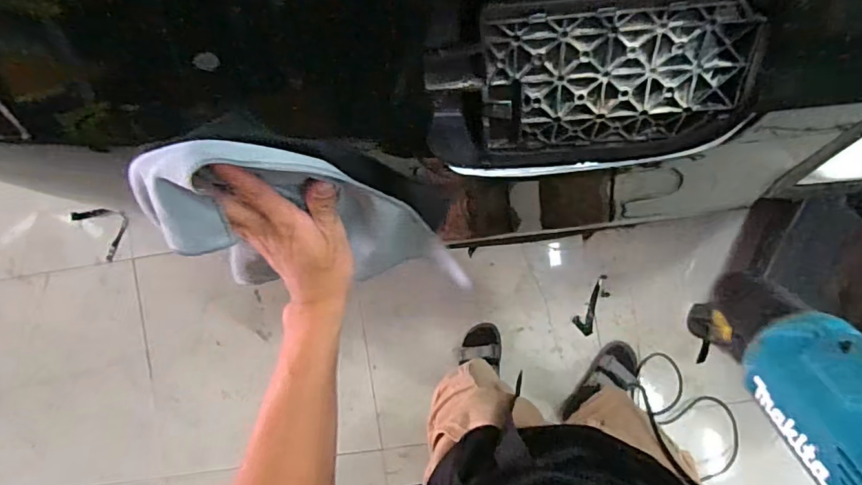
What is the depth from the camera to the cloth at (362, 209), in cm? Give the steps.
Edges: (129, 166), (469, 284)
True span across the line of sight ≈ 28.0 cm
Apparent span = √((469 − 129)² + (284 − 166)²) = 360 px
Focal length ≈ 510 px
Distance = focal length × true span ÷ apparent span = 510 × 28.0 ÷ 360 = 39.7 cm
